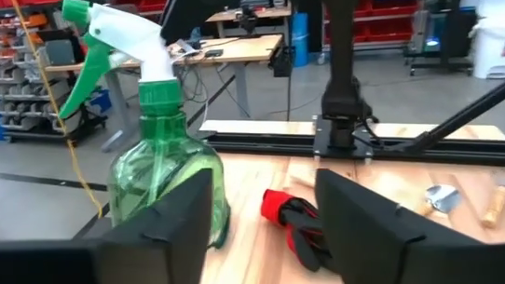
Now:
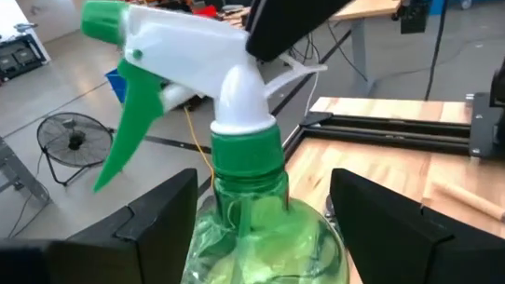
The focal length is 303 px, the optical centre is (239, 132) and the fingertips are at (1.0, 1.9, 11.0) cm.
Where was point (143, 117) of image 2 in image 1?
[96, 71]
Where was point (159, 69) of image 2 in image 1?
[110, 41]
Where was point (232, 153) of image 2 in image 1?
[152, 92]
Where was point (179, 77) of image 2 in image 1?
[122, 47]
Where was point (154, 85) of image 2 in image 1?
[106, 50]
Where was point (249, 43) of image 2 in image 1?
[162, 32]
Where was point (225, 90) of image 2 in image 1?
[151, 59]
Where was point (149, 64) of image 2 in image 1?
[104, 38]
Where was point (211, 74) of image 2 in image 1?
[140, 47]
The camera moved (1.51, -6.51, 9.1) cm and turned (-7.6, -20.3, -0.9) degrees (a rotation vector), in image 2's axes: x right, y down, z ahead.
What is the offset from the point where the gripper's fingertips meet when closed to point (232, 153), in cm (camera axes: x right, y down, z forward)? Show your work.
In image 1: (152, 92)
Lens distortion: small
Corrected for the turn = (152, 92) rotated by (7.6, 20.3, 0.9) degrees = (262, 51)
Disparity in y = 51 − 153 = -102 px
Pixels from centre = 51 − 132 = -81 px
Depth = (focal length × move down − pixels from centre × move ahead) / disparity = (303 × (-6.51) − (-81) × 9.1) / (-102) = (-1972.53 − (-737.1)) / (-102) = -1235.43 / (-102) = 12.1 cm
Right of the camera = (x − centre x) × depth / focal length = (232 − 239) × 12.1 / 303 = -0.3 cm
Down from the camera = (y − centre y) × depth / focal length = (153 − 132) × 12.1 / 303 = 0.8 cm
From the fingertips = (right, down, depth) − fingertips = (-0.3, 0.8, 12.1) − (1.0, 1.9, 11.0) = (-1.3, -1.1, 1.1) cm
Would closing now pinch that exact spot? maybe
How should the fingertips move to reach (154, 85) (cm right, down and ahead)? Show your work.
In image 1: (106, 50)
Lens distortion: small
Corrected for the turn = (106, 50) rotated by (7.6, 20.3, 0.9) degrees = (220, 13)
Disparity in y = 13 − 85 = -72 px
Pixels from centre = 13 − 132 = -119 px
Depth = (focal length × move down − pixels from centre × move ahead) / disparity = (303 × (-6.51) − (-119) × 9.1) / (-72) = (-1972.53 − (-1082.9)) / (-72) = -889.63 / (-72) = 12.4 cm
Right of the camera = (x − centre x) × depth / focal length = (154 − 239) × 12.4 / 303 = -3.5 cm
Down from the camera = (y − centre y) × depth / focal length = (85 − 132) × 12.4 / 303 = -1.9 cm
From the fingertips = (right, down, depth) − fingertips = (-3.5, -1.9, 12.4) − (1.0, 1.9, 11.0) = (-4.5, -3.8, 1.4) cm
Would closing now pinch that exact spot? no
